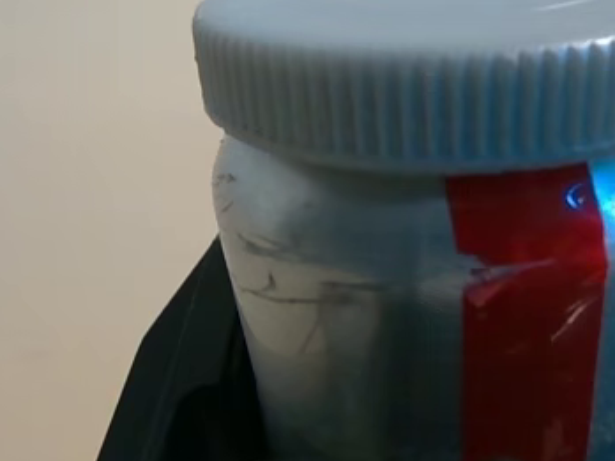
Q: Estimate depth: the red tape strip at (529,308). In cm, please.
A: 6.5 centimetres
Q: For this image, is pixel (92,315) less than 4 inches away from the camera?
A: no
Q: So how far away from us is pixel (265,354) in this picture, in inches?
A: 3.2 inches
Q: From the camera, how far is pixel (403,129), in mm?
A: 60 millimetres
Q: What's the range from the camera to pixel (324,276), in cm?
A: 7.0 centimetres
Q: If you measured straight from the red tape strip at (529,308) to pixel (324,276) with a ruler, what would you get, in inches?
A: 0.8 inches
